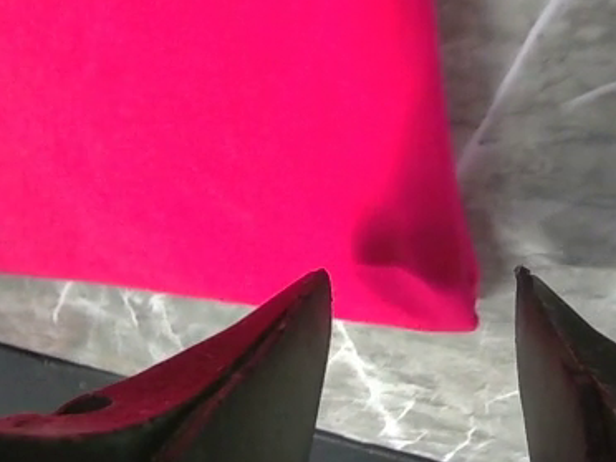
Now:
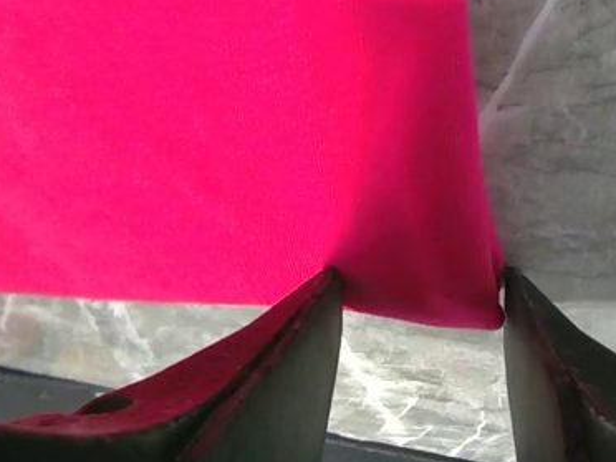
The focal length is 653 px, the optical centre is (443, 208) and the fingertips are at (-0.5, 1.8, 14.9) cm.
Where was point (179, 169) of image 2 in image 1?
[210, 178]
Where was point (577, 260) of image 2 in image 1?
[549, 276]
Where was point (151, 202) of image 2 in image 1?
[186, 205]
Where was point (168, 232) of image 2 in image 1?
[200, 233]
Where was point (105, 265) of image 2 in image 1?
[145, 261]
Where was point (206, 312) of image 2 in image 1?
[233, 311]
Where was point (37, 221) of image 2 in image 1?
[90, 215]
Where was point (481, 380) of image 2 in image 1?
[470, 386]
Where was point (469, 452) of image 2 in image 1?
[460, 458]
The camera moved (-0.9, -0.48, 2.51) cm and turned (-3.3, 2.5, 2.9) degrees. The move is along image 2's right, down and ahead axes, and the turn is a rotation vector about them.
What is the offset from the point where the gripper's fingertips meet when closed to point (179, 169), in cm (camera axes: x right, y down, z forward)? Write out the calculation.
In image 1: (210, 178)
Lens distortion: too large to triangulate
Depth by eye ~ 13.7 cm
Right of the camera = (x - centre x) * depth / focal length = (179 - 443) * 13.7 / 653 = -5.5 cm
Down from the camera = (y - centre y) * depth / focal length = (169 - 208) * 13.7 / 653 = -0.8 cm
From the fingertips = (right, down, depth) - fingertips = (-5.5, -0.8, 13.7) - (-0.5, 1.8, 14.9) = (-5.0, -2.6, -1.2) cm
If I closed now, would that point be between the fingertips? no
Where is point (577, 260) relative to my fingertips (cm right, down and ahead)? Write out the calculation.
In image 1: (549, 276)
Lens distortion: small
Corrected for the turn = (549, 276) rotated by (3.3, -2.5, -2.9) degrees = (522, 233)
Disparity in x = 522 - 577 = -55 px
Pixels from centre = 522 - 443 = 79 px
Depth = (focal length * move right - pixels from centre * move ahead) / disparity = (653 * (-0.9) - 79 * 2.51) / (-55) = (-587.7 - 198.29) / (-55) = -785.99 / (-55) = 14.3 cm
Right of the camera = (x - centre x) * depth / focal length = (577 - 443) * 14.3 / 653 = 2.9 cm
Down from the camera = (y - centre y) * depth / focal length = (260 - 208) * 14.3 / 653 = 1.1 cm
From the fingertips = (right, down, depth) - fingertips = (2.9, 1.1, 14.3) - (-0.5, 1.8, 14.9) = (3.4, -0.7, -0.6) cm
If I closed now, would that point be between the fingertips? maybe
